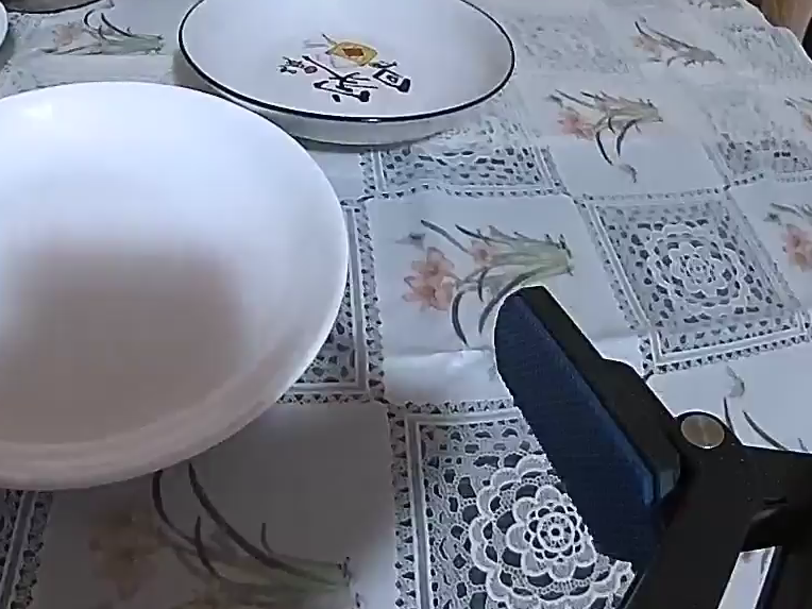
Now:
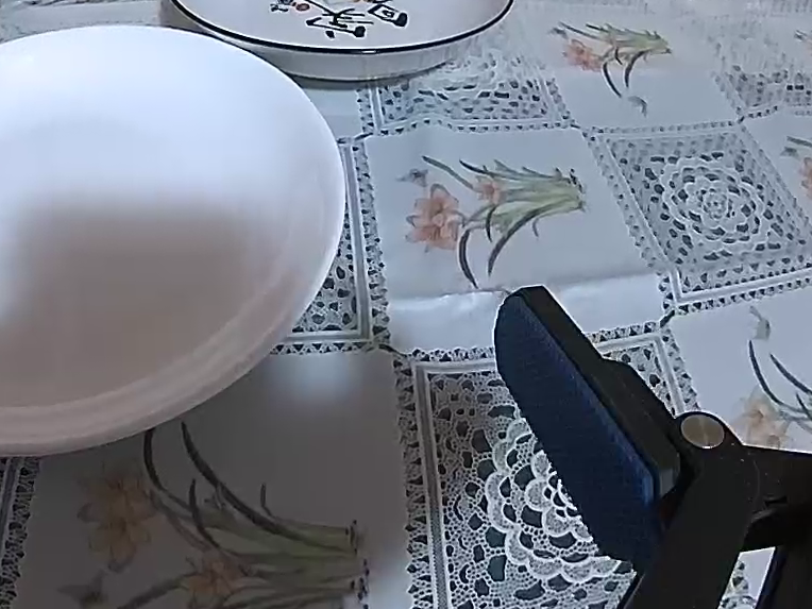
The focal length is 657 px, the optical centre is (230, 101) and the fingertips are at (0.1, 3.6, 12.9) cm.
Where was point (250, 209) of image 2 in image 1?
[253, 266]
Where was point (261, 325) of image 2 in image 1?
[265, 379]
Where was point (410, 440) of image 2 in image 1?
[401, 485]
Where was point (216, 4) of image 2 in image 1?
[227, 64]
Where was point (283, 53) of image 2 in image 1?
[291, 118]
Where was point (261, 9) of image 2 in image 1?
[271, 70]
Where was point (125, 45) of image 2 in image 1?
[139, 102]
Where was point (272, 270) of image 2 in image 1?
[275, 327]
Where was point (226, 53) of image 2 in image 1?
[236, 115]
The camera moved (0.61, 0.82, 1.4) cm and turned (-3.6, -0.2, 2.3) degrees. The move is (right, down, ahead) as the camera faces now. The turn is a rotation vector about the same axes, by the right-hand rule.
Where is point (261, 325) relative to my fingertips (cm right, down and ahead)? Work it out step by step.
Match in image 1: (265, 379)
Lens distortion: too large to triangulate
Depth by eye ≈ 16.9 cm
Right of the camera ≈ 0.8 cm
Down from the camera ≈ 6.0 cm
Offset = (right, down, depth) − fingertips = (0.8, 6.0, 16.9) − (0.1, 3.6, 12.9) = (0.7, 2.4, 4.0) cm
Would closing now pinch that exact spot? no
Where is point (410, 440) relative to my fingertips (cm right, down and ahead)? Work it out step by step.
Match in image 1: (401, 485)
Lens distortion: too large to triangulate
Depth by eye ≈ 16.2 cm
Right of the camera ≈ 5.1 cm
Down from the camera ≈ 9.5 cm
Offset = (right, down, depth) − fingertips = (5.1, 9.5, 16.2) − (0.1, 3.6, 12.9) = (5.0, 5.9, 3.3) cm
Would closing now pinch that exact spot? no
